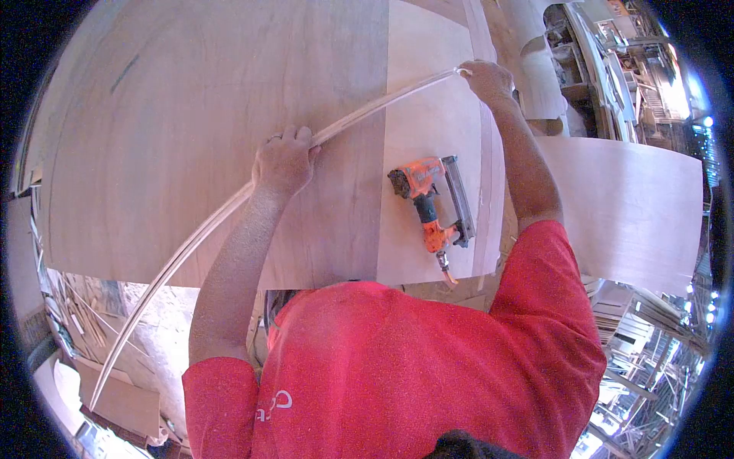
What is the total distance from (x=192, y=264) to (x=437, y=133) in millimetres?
610

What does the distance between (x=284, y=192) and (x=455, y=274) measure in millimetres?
462

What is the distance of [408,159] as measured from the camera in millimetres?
484

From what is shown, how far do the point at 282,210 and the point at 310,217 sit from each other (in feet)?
0.325

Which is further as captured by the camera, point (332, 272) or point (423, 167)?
point (332, 272)

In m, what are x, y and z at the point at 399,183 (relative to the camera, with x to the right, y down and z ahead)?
(0.060, -0.104, 0.441)

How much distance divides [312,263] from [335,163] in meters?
0.205

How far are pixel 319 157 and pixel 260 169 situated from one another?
5.04 inches

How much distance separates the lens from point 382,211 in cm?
48.6

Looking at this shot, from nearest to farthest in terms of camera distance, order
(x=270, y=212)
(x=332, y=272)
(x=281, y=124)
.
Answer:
(x=270, y=212), (x=281, y=124), (x=332, y=272)

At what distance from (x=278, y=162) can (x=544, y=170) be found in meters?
0.431

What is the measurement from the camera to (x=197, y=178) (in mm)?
358

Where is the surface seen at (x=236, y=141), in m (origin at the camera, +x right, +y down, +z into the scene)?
(-0.248, -0.182, 0.367)

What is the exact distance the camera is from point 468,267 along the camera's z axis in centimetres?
58.2

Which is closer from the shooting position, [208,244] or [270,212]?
[270,212]

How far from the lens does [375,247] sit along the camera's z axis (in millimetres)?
494

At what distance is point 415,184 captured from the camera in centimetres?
43.0

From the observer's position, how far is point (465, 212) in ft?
1.689

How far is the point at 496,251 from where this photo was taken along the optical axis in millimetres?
609

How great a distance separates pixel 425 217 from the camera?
18.98 inches

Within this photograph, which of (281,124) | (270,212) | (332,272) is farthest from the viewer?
(332,272)

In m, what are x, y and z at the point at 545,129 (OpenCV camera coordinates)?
(1.686, -1.026, 1.575)
